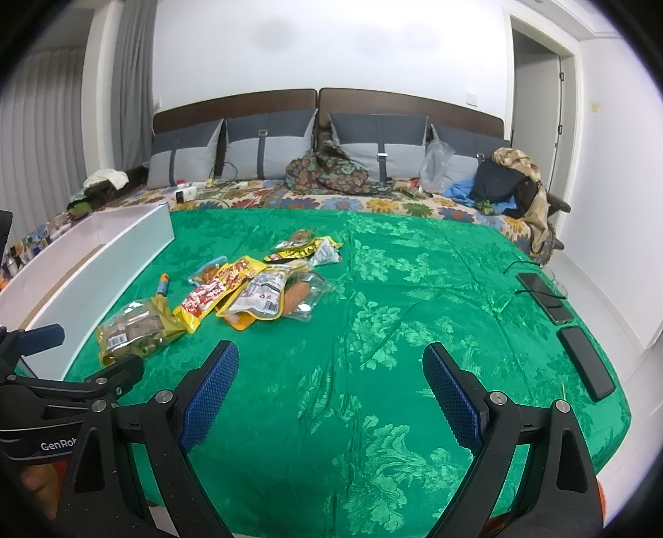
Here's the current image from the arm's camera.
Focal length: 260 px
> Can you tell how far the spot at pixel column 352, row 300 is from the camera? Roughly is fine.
Depth: 15 inches.
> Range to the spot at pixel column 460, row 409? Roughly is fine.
The depth is 3 inches.
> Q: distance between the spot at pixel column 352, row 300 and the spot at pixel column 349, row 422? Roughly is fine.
Straight line: 8 inches.
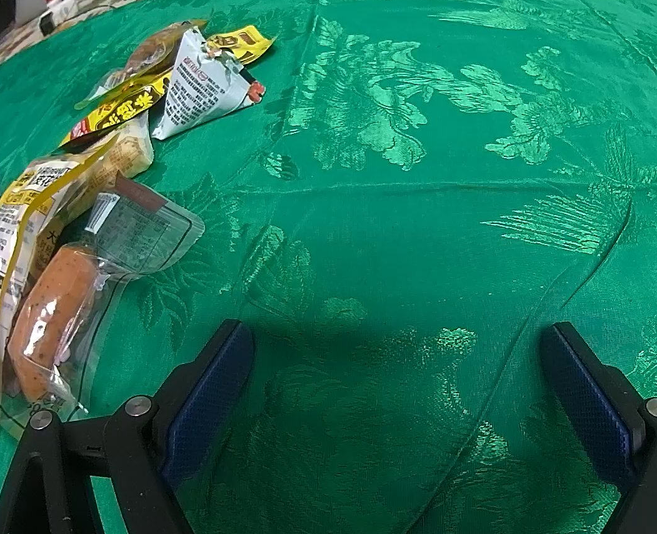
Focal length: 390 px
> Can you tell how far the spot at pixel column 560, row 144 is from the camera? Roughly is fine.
Depth: 6 inches.
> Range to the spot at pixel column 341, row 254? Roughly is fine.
The depth is 5 inches.
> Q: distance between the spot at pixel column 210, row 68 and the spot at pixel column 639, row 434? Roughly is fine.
Straight line: 9 inches.
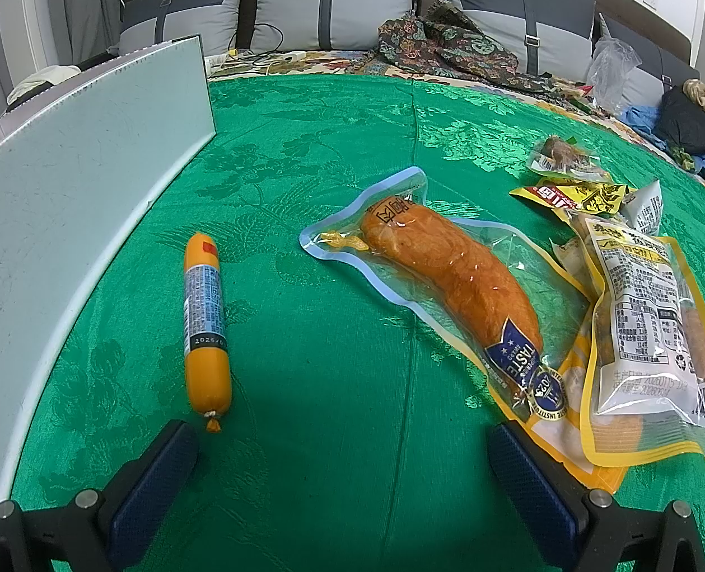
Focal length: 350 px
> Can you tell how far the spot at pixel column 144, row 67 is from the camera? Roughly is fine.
Depth: 6 inches.
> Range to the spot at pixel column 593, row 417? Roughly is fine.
The depth is 4 inches.
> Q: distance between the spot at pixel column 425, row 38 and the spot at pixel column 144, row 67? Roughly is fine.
Straight line: 40 inches.
